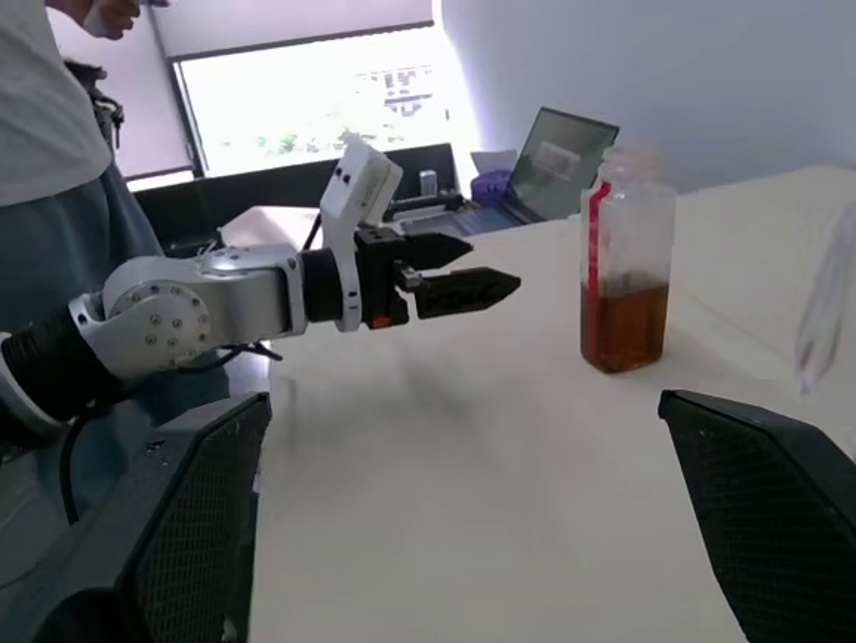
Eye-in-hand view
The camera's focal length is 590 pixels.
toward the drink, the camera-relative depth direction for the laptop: closer
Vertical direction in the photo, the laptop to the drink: down.
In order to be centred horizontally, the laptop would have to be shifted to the left.
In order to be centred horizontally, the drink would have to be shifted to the left.
